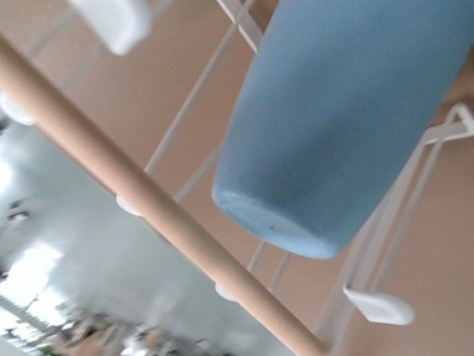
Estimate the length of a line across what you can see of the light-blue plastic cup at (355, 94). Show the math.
Real size ≈ 7.1 cm
Edges: (259, 47), (425, 128)
Size in the image = √((425 - 259)² + (128 - 47)²) = 185 px
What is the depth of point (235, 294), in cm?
21.5
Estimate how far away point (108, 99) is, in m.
0.47
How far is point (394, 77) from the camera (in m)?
0.17
